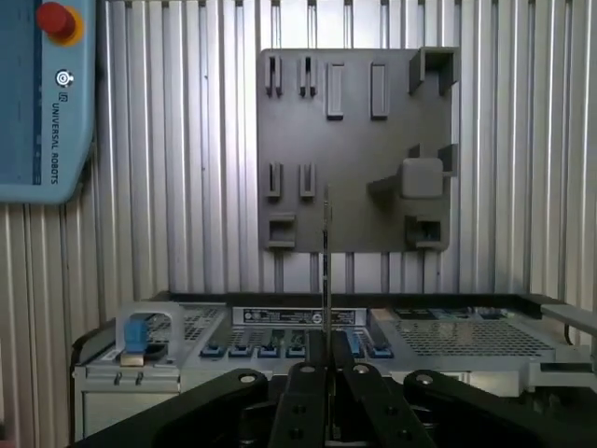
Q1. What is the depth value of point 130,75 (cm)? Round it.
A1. Roughly 40 centimetres.

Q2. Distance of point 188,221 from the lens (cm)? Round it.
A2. Roughly 40 centimetres.

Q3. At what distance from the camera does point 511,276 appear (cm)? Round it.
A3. Roughly 41 centimetres.

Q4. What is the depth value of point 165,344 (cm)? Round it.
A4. Roughly 27 centimetres.

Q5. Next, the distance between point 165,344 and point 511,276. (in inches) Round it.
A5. Roughly 14 inches.

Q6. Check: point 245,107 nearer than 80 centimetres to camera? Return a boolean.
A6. True

